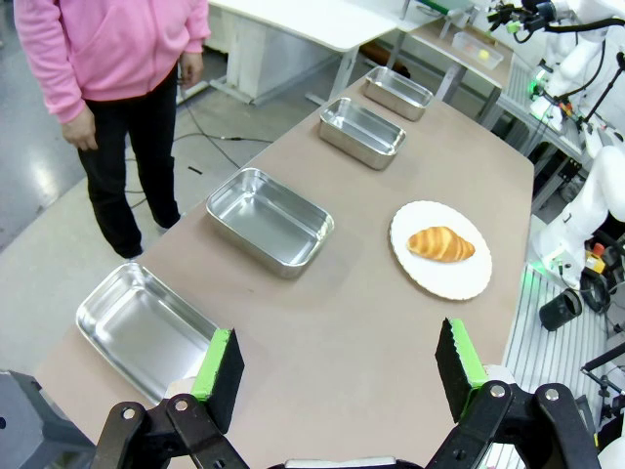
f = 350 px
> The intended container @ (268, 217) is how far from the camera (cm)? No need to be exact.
approximately 59 centimeters
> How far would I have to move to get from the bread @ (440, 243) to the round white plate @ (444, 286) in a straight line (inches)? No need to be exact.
approximately 3 inches
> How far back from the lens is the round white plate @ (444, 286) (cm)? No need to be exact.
approximately 60 centimeters
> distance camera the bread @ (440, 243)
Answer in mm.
approximately 611 millimeters
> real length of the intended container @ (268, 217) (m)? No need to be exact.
approximately 0.19 meters
